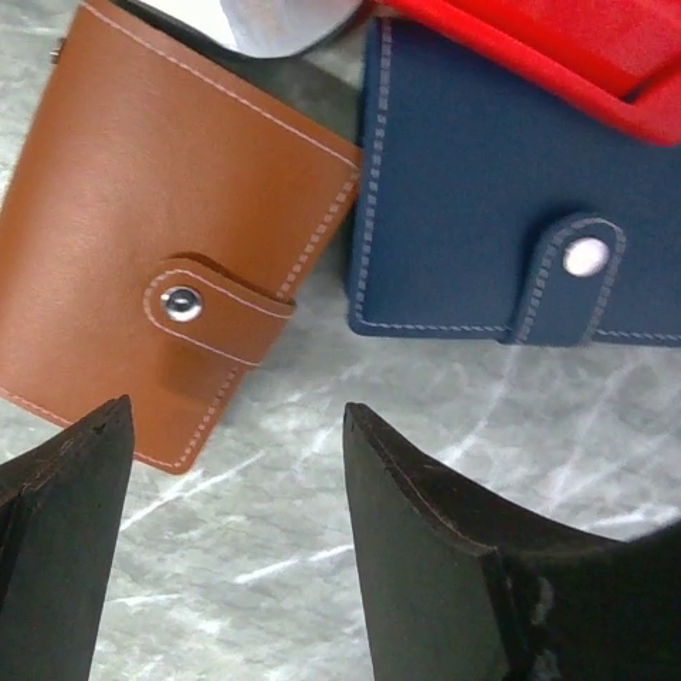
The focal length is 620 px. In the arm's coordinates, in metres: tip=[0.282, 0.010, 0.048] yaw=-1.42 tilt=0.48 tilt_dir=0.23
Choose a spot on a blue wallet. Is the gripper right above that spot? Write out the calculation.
Blue wallet: pixel (554, 233)
Where the gripper would land: (240, 378)
Error right in the picture ≈ 0.072 m
Error up in the picture ≈ 0.043 m
Picture right, in the arm's axes = (cos(yaw), sin(yaw)) = (cos(-1.42), sin(-1.42)) = (0.150, -0.989)
Picture up, in the arm's axes = (-sin(yaw), cos(yaw)) = (0.989, 0.150)
Move = error right * picture right + error up * picture up = 0.072 * (0.150, -0.989) + 0.043 * (0.989, 0.150) = (0.053, -0.065) m
Target = tip + move = (0.282, 0.010) + (0.053, -0.065) = (0.335, -0.055) m
Distance to move = sqrt(0.053^2 + (-0.065)^2) = 0.084 m
Lined up (within 0.02 m)? 0.084 >= 0.02, so no
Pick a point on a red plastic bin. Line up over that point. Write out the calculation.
Red plastic bin: pixel (659, 64)
Where the gripper would land: (240, 378)
Error right in the picture ≈ 0.084 m
Error up in the picture ≈ 0.077 m
Picture right, in the arm's axes = (cos(yaw), sin(yaw)) = (cos(-1.42), sin(-1.42)) = (0.150, -0.989)
Picture up, in the arm's axes = (-sin(yaw), cos(yaw)) = (0.989, 0.150)
Move = error right * picture right + error up * picture up = 0.084 * (0.150, -0.989) + 0.077 * (0.989, 0.150) = (0.089, -0.072) m
Target = tip + move = (0.282, 0.010) + (0.089, -0.072) = (0.371, -0.062) m
Distance to move = sqrt(0.089^2 + (-0.072)^2) = 0.114 m
Lined up already (within 0.02 m)? 0.114 >= 0.02, so no
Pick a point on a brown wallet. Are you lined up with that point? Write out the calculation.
Brown wallet: pixel (182, 195)
Where the gripper would land: (240, 378)
Error right in the picture ≈ -0.014 m
Error up in the picture ≈ 0.050 m
Picture right, in the arm's axes = (cos(yaw), sin(yaw)) = (cos(-1.42), sin(-1.42)) = (0.150, -0.989)
Picture up, in the arm's axes = (-sin(yaw), cos(yaw)) = (0.989, 0.150)
Move = error right * picture right + error up * picture up = -0.014 * (0.150, -0.989) + 0.050 * (0.989, 0.150) = (0.047, 0.021) m
Target = tip + move = (0.282, 0.010) + (0.047, 0.021) = (0.329, 0.031) m
Distance to move = sqrt(0.047^2 + 0.021^2) = 0.051 m
Lined up (within 0.02 m)? 0.051 >= 0.02, so no
